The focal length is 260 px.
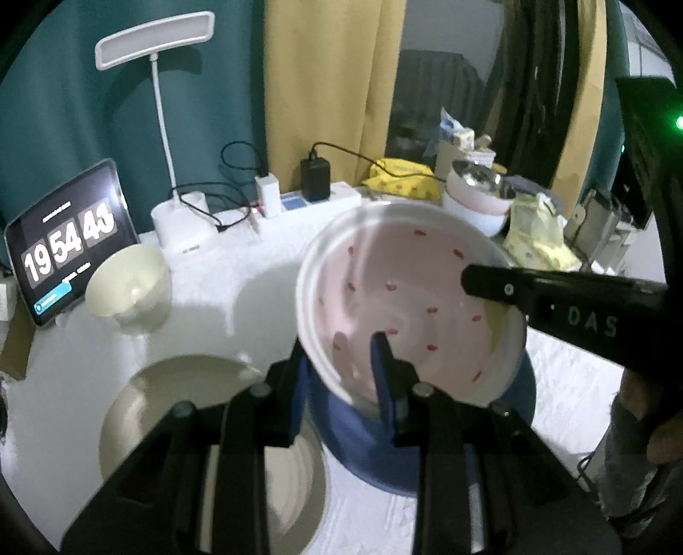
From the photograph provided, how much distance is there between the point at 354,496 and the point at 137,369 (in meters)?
0.256

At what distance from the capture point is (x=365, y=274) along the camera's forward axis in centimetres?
16.8

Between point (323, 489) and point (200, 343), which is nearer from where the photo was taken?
point (323, 489)

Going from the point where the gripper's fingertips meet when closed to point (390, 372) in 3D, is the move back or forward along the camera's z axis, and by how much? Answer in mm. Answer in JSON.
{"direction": "back", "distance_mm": 41}

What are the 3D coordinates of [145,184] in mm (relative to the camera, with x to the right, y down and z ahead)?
(-313, -149, 321)

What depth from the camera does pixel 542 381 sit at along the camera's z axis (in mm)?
218

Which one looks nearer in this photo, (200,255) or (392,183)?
(200,255)

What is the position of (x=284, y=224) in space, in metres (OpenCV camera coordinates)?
(-0.087, -0.081, 0.405)

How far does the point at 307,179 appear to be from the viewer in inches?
15.71

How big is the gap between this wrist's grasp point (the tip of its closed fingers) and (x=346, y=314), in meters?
0.034

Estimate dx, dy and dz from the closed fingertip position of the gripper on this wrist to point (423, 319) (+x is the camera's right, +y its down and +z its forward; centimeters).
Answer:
(5.7, -0.6, 3.6)

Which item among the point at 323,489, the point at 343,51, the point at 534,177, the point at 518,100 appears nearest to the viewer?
the point at 323,489

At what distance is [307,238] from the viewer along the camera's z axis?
393mm

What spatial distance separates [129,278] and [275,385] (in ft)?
1.059

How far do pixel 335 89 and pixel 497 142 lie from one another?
98.4cm

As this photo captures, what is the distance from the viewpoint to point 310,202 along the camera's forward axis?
16.65 inches

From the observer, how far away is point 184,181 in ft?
1.138

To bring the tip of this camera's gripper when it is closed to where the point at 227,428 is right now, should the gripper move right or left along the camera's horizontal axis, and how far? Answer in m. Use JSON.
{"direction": "left", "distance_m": 0.030}

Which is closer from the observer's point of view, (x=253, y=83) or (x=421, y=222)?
(x=421, y=222)

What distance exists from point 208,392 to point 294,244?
244mm

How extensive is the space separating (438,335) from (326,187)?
0.325 m

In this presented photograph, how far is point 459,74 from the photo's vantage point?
731 millimetres

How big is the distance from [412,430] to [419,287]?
12.1 cm

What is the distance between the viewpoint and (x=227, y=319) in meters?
0.279

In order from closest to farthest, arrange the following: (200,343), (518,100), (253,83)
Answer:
(200,343), (253,83), (518,100)

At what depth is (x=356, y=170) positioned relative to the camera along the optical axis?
19.05 inches

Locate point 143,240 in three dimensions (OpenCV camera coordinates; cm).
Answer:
(-34.9, -6.4, 36.9)
